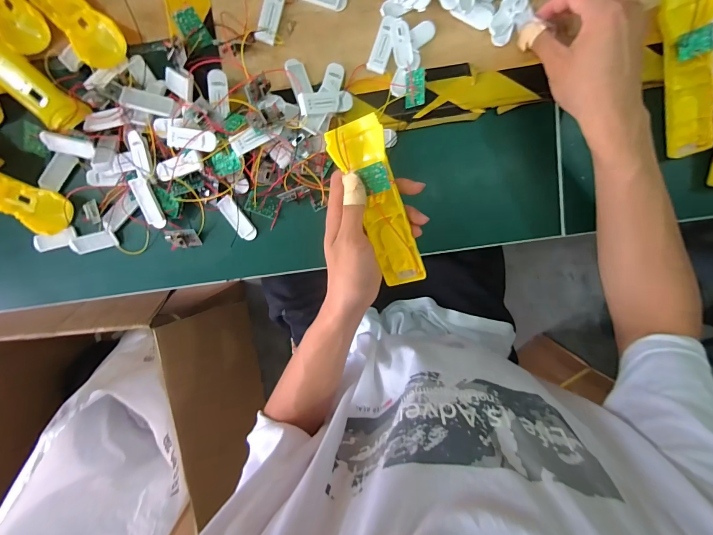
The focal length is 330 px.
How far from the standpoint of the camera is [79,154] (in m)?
0.384

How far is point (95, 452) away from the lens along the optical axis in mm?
814

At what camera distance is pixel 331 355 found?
351 millimetres

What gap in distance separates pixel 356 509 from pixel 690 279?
1.264 feet

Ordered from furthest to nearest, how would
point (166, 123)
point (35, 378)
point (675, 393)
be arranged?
point (35, 378) > point (166, 123) > point (675, 393)

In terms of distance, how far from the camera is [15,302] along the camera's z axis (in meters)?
0.447

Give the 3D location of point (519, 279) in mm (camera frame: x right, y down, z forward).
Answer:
(562, 40, 1136)

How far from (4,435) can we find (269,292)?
938 mm

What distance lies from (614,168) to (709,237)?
1194mm

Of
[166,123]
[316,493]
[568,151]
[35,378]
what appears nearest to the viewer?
[316,493]

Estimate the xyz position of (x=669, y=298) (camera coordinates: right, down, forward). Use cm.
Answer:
(31.6, 3.1, 33.2)

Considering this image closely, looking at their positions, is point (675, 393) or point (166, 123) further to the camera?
point (166, 123)

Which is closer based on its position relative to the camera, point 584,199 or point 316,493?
point 316,493

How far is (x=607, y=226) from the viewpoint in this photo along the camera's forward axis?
13.98 inches

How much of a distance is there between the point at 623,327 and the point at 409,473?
32.1cm

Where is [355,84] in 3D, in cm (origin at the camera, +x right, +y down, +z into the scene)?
(-0.1, -20.6, 37.1)

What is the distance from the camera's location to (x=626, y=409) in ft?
1.041

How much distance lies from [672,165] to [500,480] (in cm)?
41.7

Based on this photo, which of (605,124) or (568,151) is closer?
(605,124)

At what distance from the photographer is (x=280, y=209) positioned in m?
0.400

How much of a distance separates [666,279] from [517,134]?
21.4 centimetres

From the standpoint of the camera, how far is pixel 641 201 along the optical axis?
0.313 m

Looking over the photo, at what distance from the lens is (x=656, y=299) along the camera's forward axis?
34.0cm
